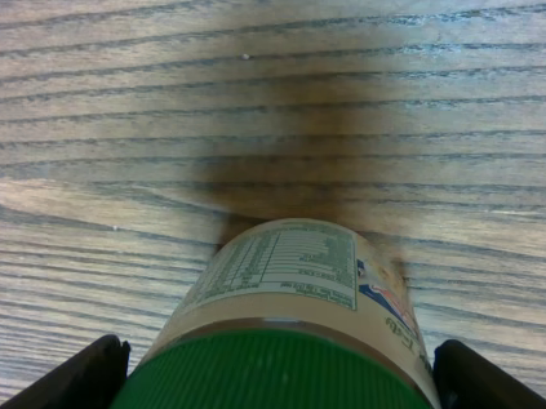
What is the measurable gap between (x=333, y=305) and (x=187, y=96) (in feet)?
0.249

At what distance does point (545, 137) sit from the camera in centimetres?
11.1

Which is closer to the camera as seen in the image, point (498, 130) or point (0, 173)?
point (498, 130)

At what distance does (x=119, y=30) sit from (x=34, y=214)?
0.223 ft

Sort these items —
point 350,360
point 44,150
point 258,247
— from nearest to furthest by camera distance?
point 350,360 < point 258,247 < point 44,150

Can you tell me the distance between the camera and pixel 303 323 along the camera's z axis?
2.88 inches

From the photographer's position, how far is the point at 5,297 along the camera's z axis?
155mm

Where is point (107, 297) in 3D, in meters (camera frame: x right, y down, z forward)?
(-0.057, 0.033, 0.148)

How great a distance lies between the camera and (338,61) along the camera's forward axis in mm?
114

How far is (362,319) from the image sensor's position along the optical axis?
0.079m

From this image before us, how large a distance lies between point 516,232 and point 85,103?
134 mm

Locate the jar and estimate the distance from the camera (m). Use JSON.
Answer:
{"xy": [285, 363], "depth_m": 0.065}

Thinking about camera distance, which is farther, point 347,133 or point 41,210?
point 41,210

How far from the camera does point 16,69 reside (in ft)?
0.423

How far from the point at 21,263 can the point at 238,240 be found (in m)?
0.082

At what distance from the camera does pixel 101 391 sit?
0.274 ft

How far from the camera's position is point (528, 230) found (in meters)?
0.119

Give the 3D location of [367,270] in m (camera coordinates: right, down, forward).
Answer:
(0.023, 0.016, 0.103)
